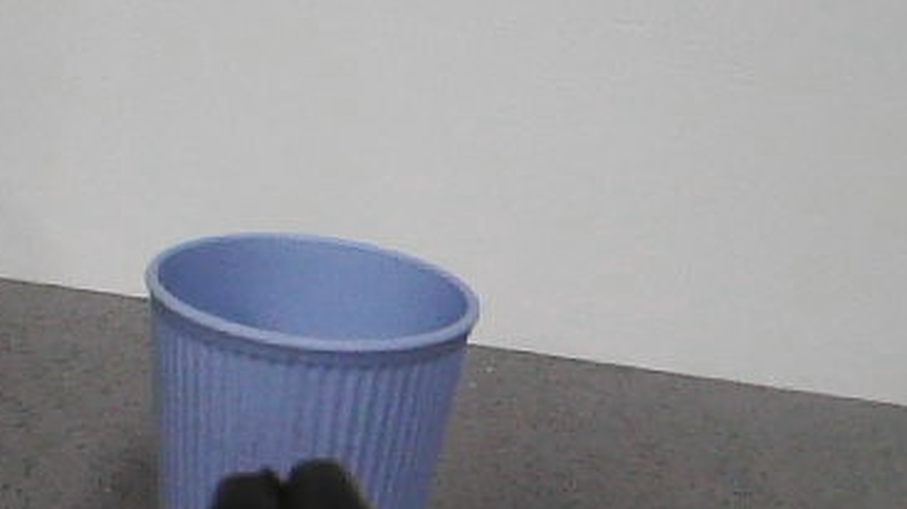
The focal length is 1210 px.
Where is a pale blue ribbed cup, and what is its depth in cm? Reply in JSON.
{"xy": [305, 347], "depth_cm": 25.8}
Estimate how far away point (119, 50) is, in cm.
56.3
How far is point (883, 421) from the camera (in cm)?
52.7
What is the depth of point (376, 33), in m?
0.547
